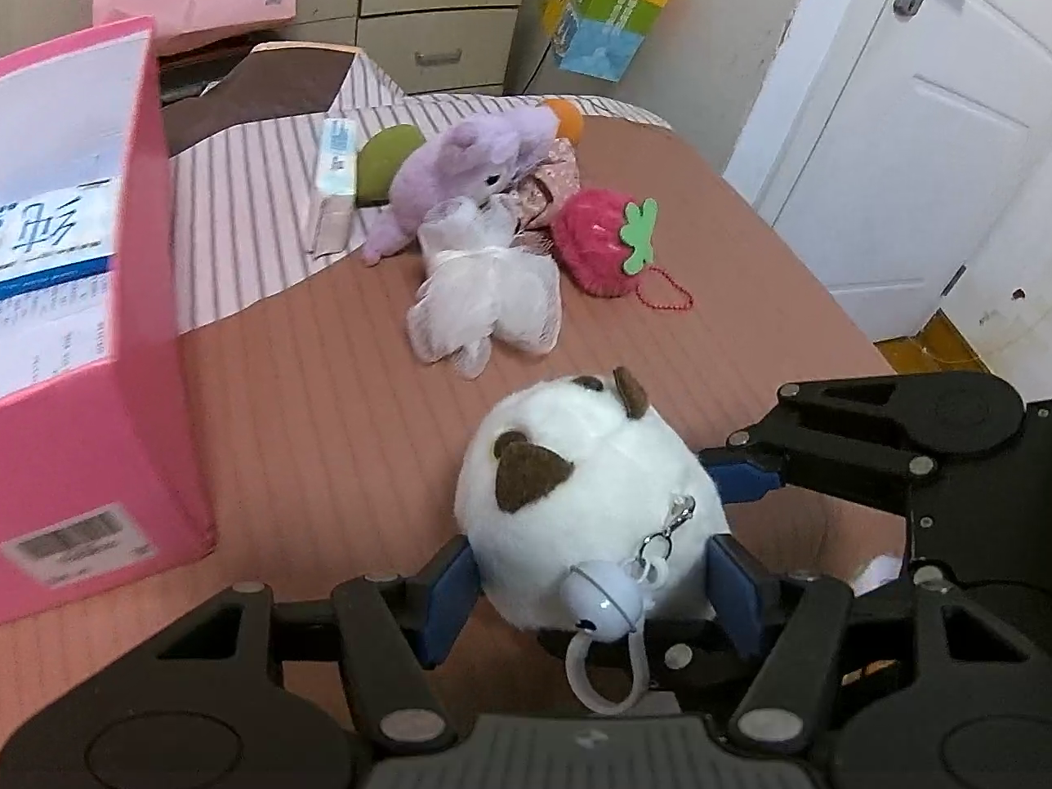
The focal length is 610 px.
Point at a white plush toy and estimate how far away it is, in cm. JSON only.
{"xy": [573, 472], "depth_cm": 15.0}
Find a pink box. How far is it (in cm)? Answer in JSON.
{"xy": [65, 490], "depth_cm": 12.0}
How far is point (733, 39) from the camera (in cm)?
68.0
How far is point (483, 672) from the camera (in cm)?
19.5
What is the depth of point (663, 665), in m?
0.142
